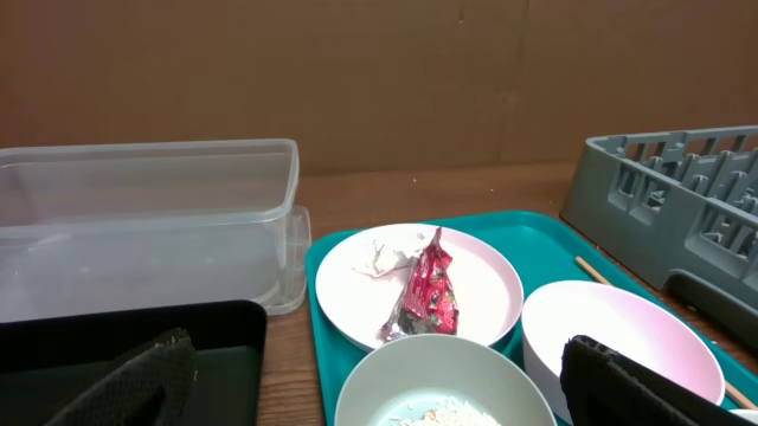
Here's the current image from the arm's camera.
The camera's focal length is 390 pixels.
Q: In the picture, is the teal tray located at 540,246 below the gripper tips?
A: No
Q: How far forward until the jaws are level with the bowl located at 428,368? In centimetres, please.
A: 12.0 centimetres
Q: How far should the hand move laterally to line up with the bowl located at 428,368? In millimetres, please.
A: Right by 34 millimetres
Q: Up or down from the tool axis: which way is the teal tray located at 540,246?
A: Down
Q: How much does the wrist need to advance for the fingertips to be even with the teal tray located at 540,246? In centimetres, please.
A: 31.0 centimetres
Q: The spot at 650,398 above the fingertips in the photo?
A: No
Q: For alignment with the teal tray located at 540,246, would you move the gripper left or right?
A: Right
